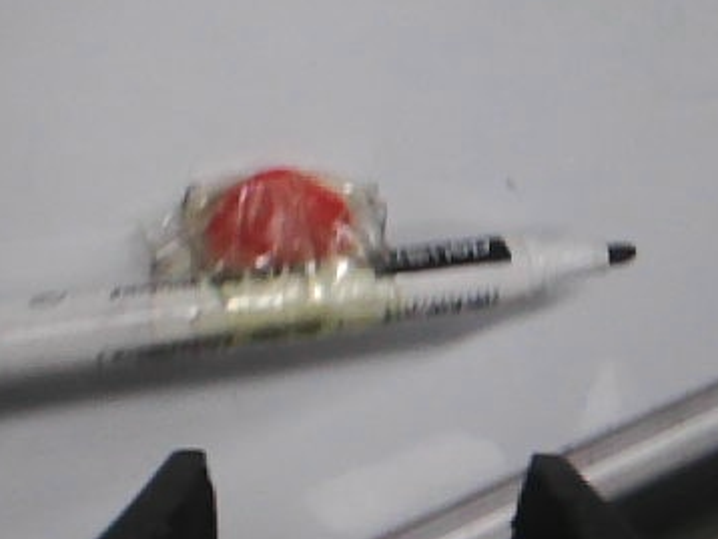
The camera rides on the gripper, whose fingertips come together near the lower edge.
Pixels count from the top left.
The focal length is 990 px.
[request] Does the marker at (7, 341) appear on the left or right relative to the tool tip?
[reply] Left
